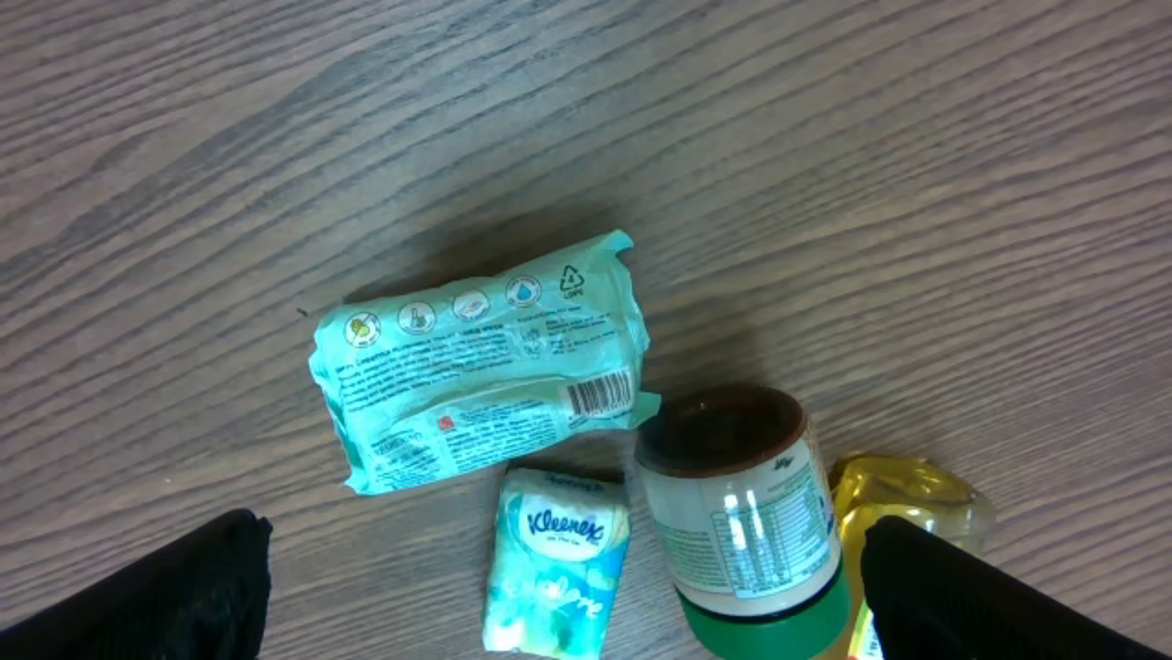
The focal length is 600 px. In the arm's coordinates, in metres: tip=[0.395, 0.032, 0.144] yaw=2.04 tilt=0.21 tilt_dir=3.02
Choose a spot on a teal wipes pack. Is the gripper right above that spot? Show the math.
Teal wipes pack: pixel (563, 523)
Going straight down, the gripper lands at: (542, 335)
Gap right in the image ≈ 0.006 m
Gap up in the image ≈ -0.074 m
Image right, in the arm's axes = (cos(yaw), sin(yaw)) = (cos(2.04), sin(2.04)) = (-0.452, 0.892)
Image up, in the arm's axes = (-sin(yaw), cos(yaw)) = (-0.892, -0.452)
Move = gap right × image right + gap up × image up = 0.006 × (-0.452, 0.892) + (-0.074) × (-0.892, -0.452) = (0.063, 0.039) m
Target = tip + move = (0.395, 0.032) + (0.063, 0.039) = (0.458, 0.071) m
Length of the move = √(0.063² + 0.039²) = 0.074 m
Lined up (within 0.02 m)? 0.074 ≥ 0.02, so no
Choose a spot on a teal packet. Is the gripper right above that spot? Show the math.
Teal packet: pixel (478, 367)
Going straight down, the gripper lands at: (542, 335)
Gap right in the image ≈ -0.024 m
Gap up in the image ≈ -0.011 m
Image right, in the arm's axes = (cos(yaw), sin(yaw)) = (cos(2.04), sin(2.04)) = (-0.452, 0.892)
Image up, in the arm's axes = (-sin(yaw), cos(yaw)) = (-0.892, -0.452)
Move = gap right × image right + gap up × image up = -0.024 × (-0.452, 0.892) + (-0.011) × (-0.892, -0.452) = (0.021, -0.016) m
Target = tip + move = (0.395, 0.032) + (0.021, -0.016) = (0.416, 0.016) m
Length of the move = √(0.021² + (-0.016)²) = 0.026 m
Lined up (within 0.02 m)? 0.026 ≥ 0.02, so no
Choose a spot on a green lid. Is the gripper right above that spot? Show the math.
Green lid: pixel (762, 631)
Going straight down, the gripper lands at: (542, 335)
Gap right in the image ≈ 0.073 m
Gap up in the image ≈ -0.097 m
Image right, in the arm's axes = (cos(yaw), sin(yaw)) = (cos(2.04), sin(2.04)) = (-0.452, 0.892)
Image up, in the arm's axes = (-sin(yaw), cos(yaw)) = (-0.892, -0.452)
Move = gap right × image right + gap up × image up = 0.073 × (-0.452, 0.892) + (-0.097) × (-0.892, -0.452) = (0.054, 0.109) m
Target = tip + move = (0.395, 0.032) + (0.054, 0.109) = (0.449, 0.141) m
Length of the move = √(0.054² + 0.109²) = 0.122 m
Lined up (within 0.02 m)? 0.122 ≥ 0.02, so no
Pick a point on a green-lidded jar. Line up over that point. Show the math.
Green-lidded jar: pixel (726, 455)
Going straight down, the gripper lands at: (542, 335)
Gap right in the image ≈ 0.060 m
Gap up in the image ≈ -0.035 m
Image right, in the arm's axes = (cos(yaw), sin(yaw)) = (cos(2.04), sin(2.04)) = (-0.452, 0.892)
Image up, in the arm's axes = (-sin(yaw), cos(yaw)) = (-0.892, -0.452)
Move = gap right × image right + gap up × image up = 0.060 × (-0.452, 0.892) + (-0.035) × (-0.892, -0.452) = (0.004, 0.069) m
Target = tip + move = (0.395, 0.032) + (0.004, 0.069) = (0.399, 0.101) m
Length of the move = √(0.004² + 0.069²) = 0.069 m
Lined up before moving (within 0.02 m)? 0.069 ≥ 0.02, so no
